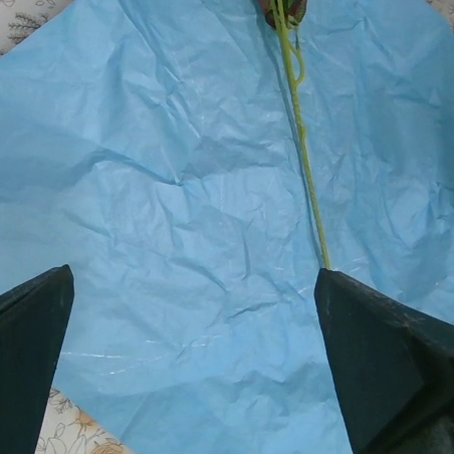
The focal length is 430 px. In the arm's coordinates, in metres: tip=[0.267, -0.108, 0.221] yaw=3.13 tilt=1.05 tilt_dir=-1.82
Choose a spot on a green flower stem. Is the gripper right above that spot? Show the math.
Green flower stem: at (277, 6)
Spot straight below the gripper: (97, 281)
Offset right in the image ≈ 0.151 m
Offset up in the image ≈ 0.254 m
Image right, in the arm's axes = (cos(yaw), sin(yaw)) = (cos(3.13), sin(3.13)) = (-1.000, 0.012)
Image up, in the arm's axes = (-sin(yaw), cos(yaw)) = (-0.012, -1.000)
Move = offset right × image right + offset up × image up = 0.151 × (-1.000, 0.012) + 0.254 × (-0.012, -1.000) = (-0.154, -0.252) m
Goal = tip + move = (0.267, -0.108) + (-0.154, -0.252) = (0.113, -0.360) m
Distance to move = √((-0.154)² + (-0.252)²) = 0.295 m
Lined up (within 0.02 m)? 0.295 ≥ 0.02, so no
